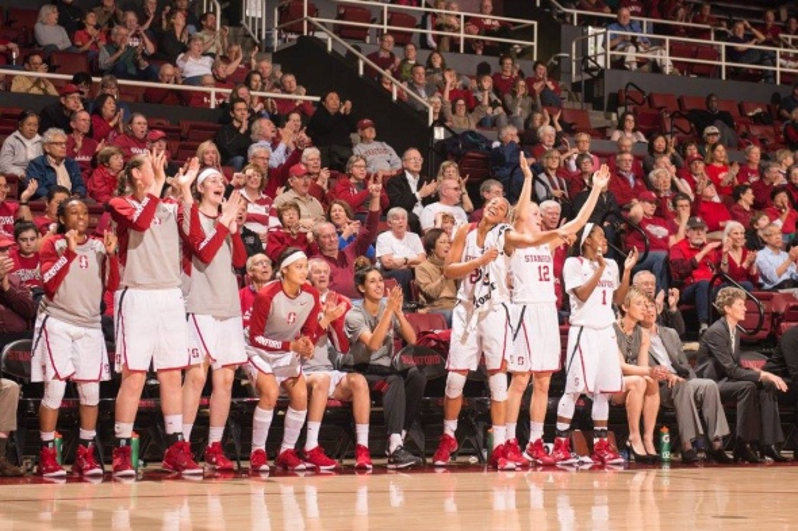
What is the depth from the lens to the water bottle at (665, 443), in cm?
1051.6
